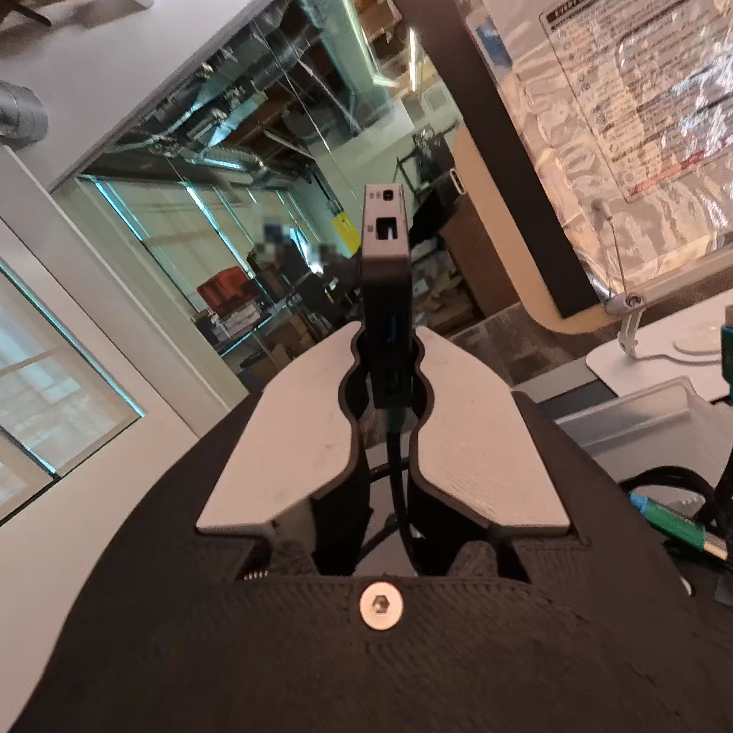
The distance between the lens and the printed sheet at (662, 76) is 269 millimeters.
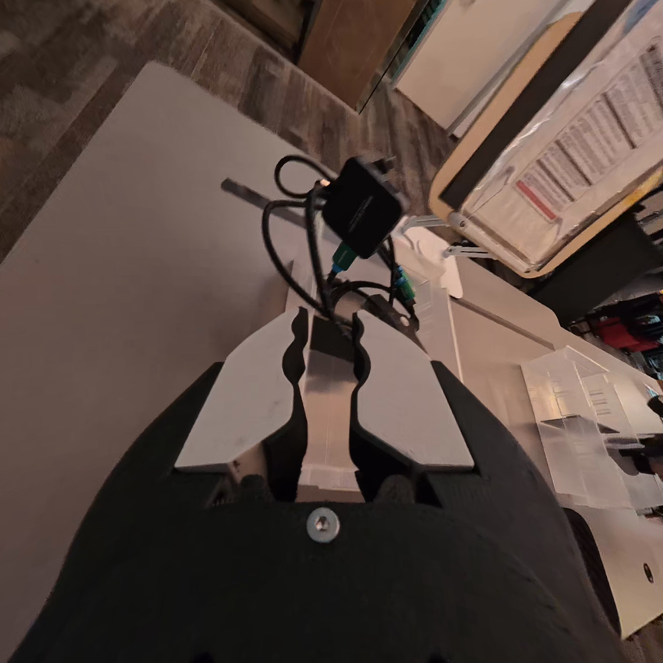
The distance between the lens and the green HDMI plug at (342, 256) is 264 millimeters.
